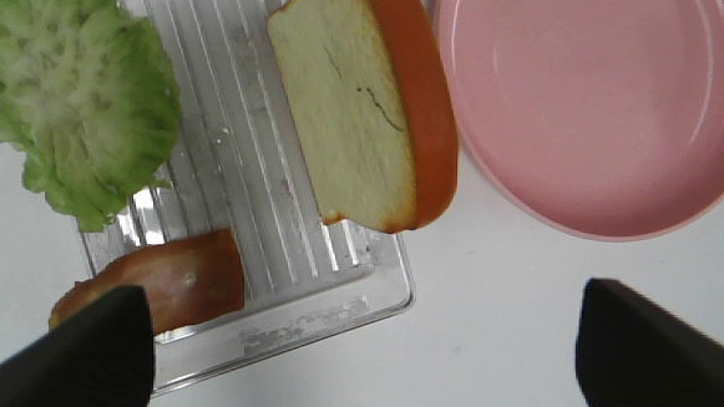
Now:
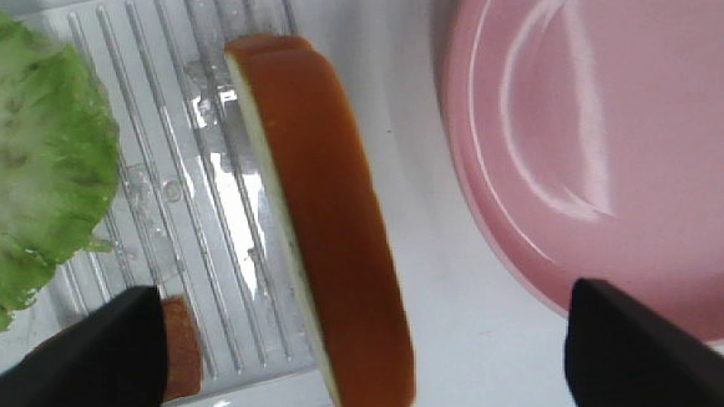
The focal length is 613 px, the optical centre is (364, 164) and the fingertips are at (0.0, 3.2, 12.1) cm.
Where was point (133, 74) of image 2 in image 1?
[192, 45]
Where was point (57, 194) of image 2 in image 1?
[132, 136]
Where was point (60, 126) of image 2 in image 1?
[136, 82]
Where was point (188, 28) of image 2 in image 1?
[236, 10]
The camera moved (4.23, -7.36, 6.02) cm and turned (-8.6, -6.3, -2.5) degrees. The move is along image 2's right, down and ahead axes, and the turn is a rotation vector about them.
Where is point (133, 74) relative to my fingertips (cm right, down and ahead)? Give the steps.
In image 1: (192, 45)
Lens distortion: small
With the camera's turn undone = (192, 45) rotated by (8.6, 6.3, 2.5) degrees = (265, -56)
Shift in x = 265 - 133 = 132 px
Pixels from centre = 265 - 364 = -99 px
Depth = (focal length * move right - pixels from centre * move ahead) / shift = (613 * 4.23 - (-99) * 6.02) / 132 = (2592.99 - (-595.98)) / 132 = 3188.97 / 132 = 24.2 cm
Right of the camera = (x - centre x) * depth / focal length = (133 - 364) * 24.2 / 613 = -9.1 cm
Down from the camera = (y - centre y) * depth / focal length = (74 - 164) * 24.2 / 613 = -3.6 cm
From the fingertips = (right, down, depth) - fingertips = (-9.1, -3.6, 24.2) - (0.0, 3.2, 12.1) = (-9.1, -6.8, 12.1) cm
If I closed now, would that point be between the fingertips? no
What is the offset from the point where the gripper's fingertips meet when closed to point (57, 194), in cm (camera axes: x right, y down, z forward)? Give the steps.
In image 1: (132, 136)
Lens distortion: small
With the camera's turn undone = (132, 136) rotated by (8.6, 6.3, 2.5) degrees = (206, 36)
Shift in y = 36 - 194 = -158 px
Pixels from centre = 36 - 164 = -128 px
Depth = (focal length * move down - pixels from centre * move ahead) / shift = (613 * (-7.36) - (-128) * 6.02) / (-158) = (-4511.68 - (-770.56)) / (-158) = -3741.12 / (-158) = 23.7 cm
Right of the camera ~ -11.7 cm
Down from the camera ~ 1.2 cm
From the fingertips = (right, down, depth) - fingertips = (-11.7, 1.2, 23.7) - (0.0, 3.2, 12.1) = (-11.7, -2.0, 11.6) cm
If I closed now, would that point be between the fingertips? no
